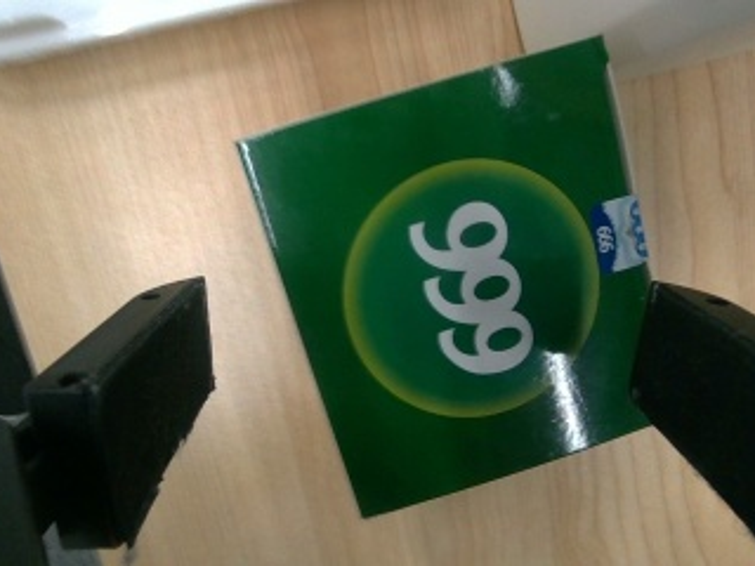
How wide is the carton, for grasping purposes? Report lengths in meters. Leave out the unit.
0.074
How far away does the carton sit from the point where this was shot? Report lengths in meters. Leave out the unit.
0.109
